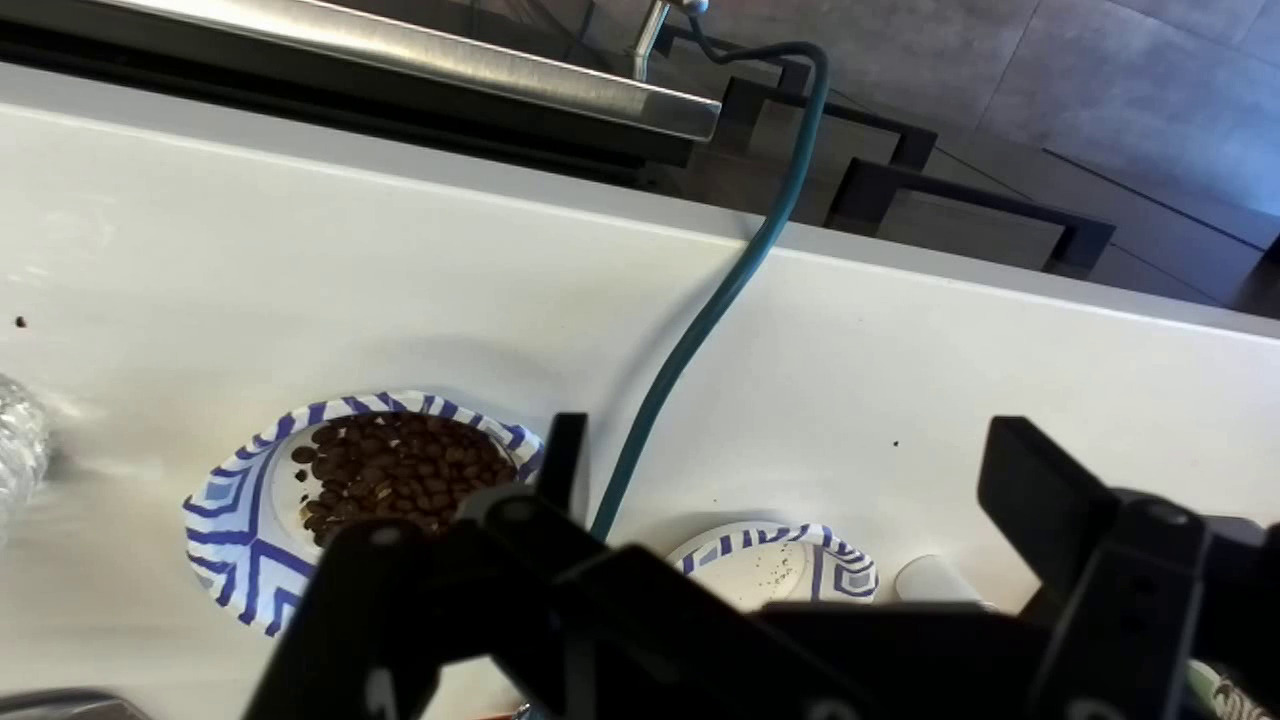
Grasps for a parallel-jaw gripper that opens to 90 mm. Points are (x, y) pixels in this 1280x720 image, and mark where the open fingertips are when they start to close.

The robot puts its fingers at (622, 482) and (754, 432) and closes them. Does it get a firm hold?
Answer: No

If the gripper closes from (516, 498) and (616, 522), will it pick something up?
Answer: No

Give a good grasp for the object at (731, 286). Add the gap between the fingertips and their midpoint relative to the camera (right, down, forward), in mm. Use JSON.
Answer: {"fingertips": [[627, 364], [685, 384]], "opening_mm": 31, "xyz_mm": [5, 5, 330]}

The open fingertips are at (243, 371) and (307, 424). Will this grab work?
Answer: Yes

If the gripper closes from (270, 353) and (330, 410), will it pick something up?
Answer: Yes

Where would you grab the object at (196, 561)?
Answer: [[182, 440], [292, 471]]

